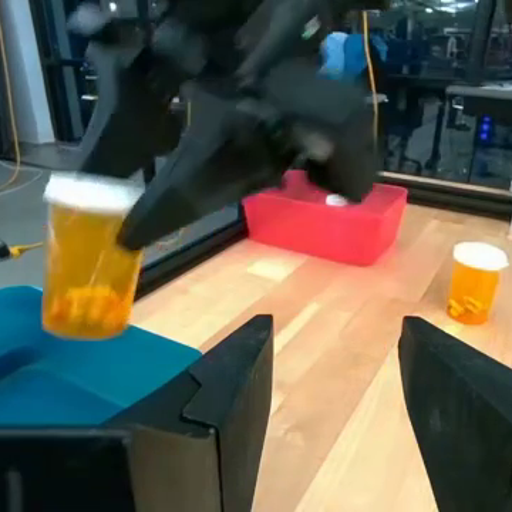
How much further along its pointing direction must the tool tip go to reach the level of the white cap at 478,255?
0.298m along the approach axis.
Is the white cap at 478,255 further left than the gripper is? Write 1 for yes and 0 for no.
0
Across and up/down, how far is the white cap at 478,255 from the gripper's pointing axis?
Shift 0.154m right and 0.083m down.
